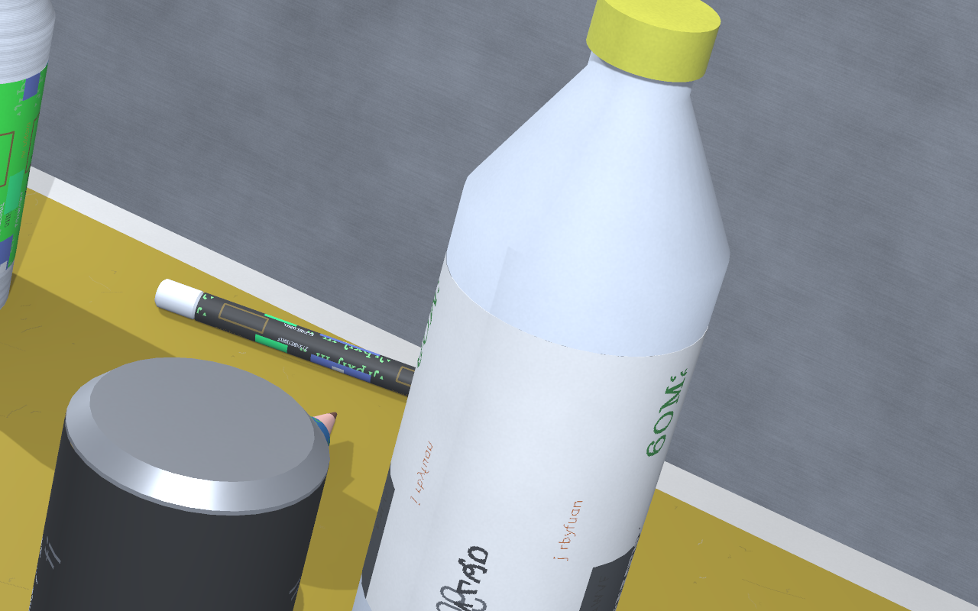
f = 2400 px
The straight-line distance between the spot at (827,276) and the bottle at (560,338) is 54.2 centimeters.
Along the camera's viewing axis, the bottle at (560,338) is 57.8 centimeters out.
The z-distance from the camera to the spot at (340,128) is 119.1 centimeters.
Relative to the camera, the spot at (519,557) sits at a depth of 60.7 centimeters.
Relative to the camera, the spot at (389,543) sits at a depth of 62.8 centimeters.
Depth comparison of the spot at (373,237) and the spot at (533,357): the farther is the spot at (373,237).
